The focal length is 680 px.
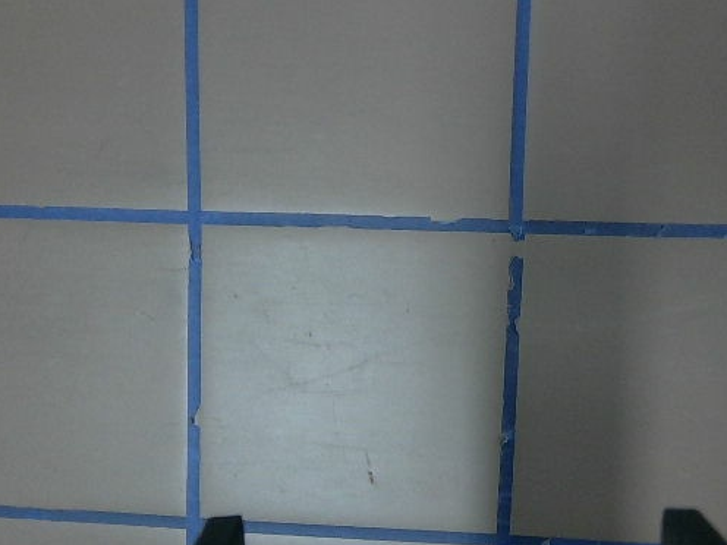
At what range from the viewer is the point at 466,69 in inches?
19.34

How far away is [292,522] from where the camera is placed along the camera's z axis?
20.91 inches

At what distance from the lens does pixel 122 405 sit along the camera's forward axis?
1.766 feet

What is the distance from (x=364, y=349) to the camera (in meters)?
0.515

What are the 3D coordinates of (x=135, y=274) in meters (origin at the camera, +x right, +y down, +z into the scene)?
(-0.174, 0.002, 0.529)

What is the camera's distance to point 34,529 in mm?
554

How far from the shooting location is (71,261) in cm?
53.4

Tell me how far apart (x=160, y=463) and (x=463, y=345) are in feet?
0.837

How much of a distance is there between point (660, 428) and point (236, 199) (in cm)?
36.0

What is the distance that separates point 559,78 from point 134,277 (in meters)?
0.350

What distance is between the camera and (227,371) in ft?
1.731

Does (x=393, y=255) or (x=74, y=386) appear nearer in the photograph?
(x=393, y=255)

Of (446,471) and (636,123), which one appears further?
(446,471)

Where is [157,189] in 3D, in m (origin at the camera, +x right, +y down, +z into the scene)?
(-0.155, -0.062, 0.523)

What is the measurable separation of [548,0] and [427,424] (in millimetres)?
322

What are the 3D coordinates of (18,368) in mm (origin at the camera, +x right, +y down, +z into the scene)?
(-270, 76, 545)

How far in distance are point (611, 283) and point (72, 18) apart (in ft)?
1.464

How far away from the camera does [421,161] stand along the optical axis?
500 millimetres

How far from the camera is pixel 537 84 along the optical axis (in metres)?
0.487

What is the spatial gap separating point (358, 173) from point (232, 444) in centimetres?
23.1
